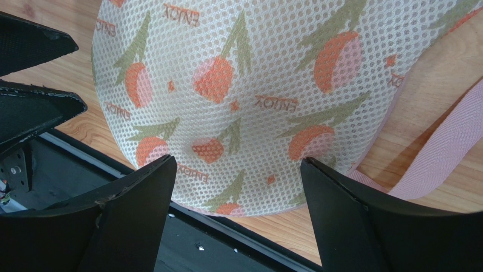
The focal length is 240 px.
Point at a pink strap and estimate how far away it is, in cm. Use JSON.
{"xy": [448, 153], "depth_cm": 13.9}
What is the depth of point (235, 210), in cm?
16.2
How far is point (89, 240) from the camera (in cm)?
6.8
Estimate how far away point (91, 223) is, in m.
0.069
